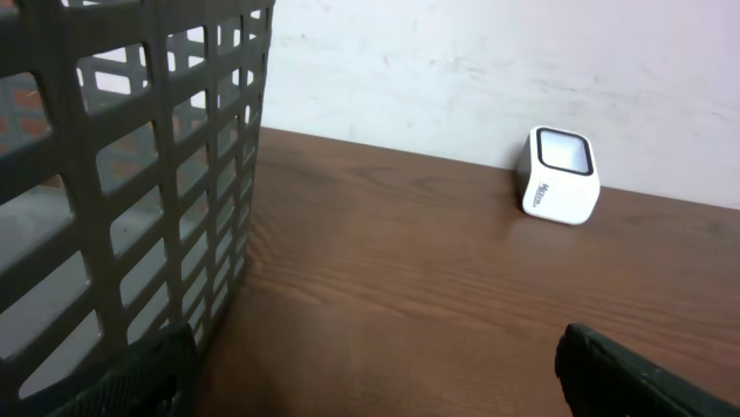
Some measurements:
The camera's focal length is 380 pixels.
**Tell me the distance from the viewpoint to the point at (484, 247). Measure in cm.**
41.9

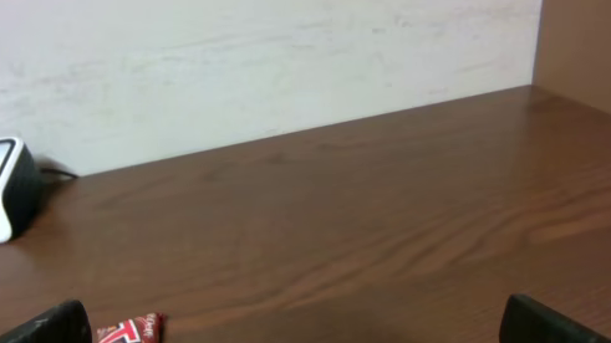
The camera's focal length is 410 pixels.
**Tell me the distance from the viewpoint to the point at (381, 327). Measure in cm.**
28.3

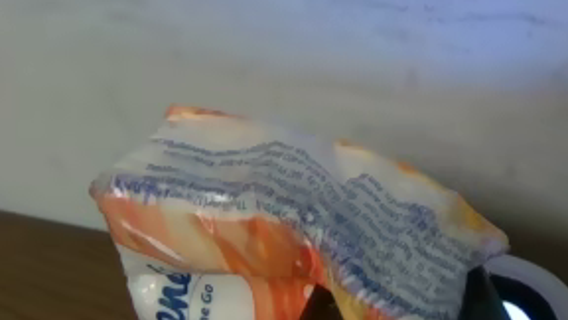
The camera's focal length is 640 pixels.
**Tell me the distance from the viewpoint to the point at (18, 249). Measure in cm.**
35.7

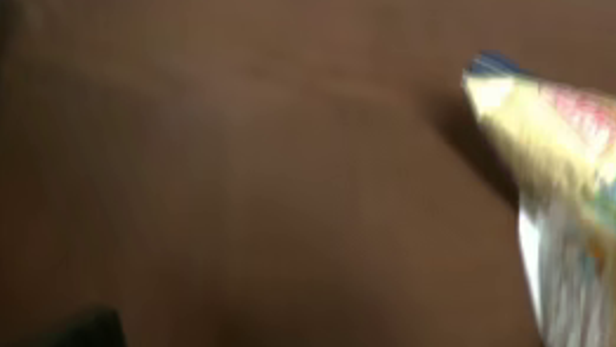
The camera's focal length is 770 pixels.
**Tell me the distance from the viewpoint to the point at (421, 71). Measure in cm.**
38.1

